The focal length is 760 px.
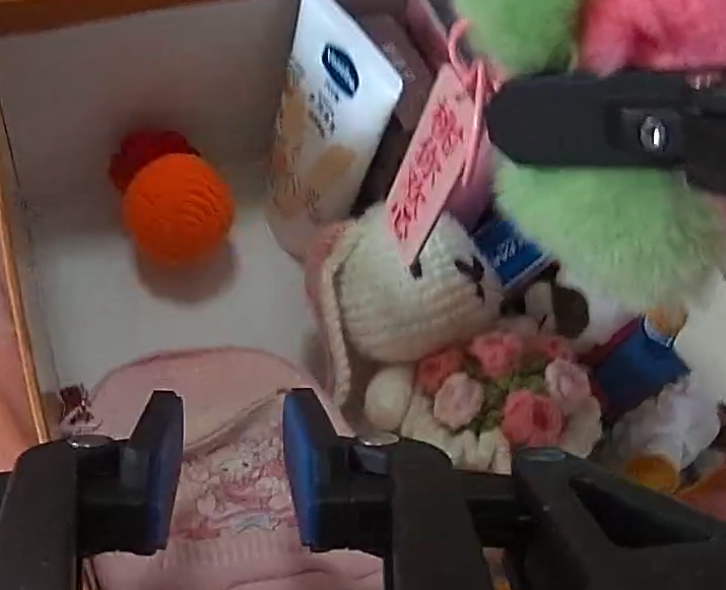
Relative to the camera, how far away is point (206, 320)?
29.9 centimetres

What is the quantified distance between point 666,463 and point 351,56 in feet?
0.587

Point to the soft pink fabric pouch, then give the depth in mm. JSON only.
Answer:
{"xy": [223, 464], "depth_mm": 228}

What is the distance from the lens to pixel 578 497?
95 mm

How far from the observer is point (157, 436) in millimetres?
115

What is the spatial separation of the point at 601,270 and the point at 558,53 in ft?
0.146

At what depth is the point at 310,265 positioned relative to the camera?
263 millimetres

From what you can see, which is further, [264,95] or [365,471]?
[264,95]

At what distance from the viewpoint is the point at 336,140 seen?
0.269 m

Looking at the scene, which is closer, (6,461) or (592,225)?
(592,225)

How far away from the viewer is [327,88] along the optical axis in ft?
0.861

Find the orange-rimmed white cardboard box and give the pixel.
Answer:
(6,158)

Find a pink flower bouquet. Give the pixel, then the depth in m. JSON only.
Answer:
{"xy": [531, 415], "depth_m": 0.213}

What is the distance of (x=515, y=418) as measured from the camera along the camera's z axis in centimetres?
21.4

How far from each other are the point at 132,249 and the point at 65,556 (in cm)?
24.9

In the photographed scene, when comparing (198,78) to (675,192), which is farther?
(198,78)

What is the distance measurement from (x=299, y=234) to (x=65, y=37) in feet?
0.403

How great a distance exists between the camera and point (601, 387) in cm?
27.6

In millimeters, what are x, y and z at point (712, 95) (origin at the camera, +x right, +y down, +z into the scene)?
(59, -31, 114)

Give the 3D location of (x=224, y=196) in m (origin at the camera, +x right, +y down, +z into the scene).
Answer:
(-0.053, -0.038, 0.286)
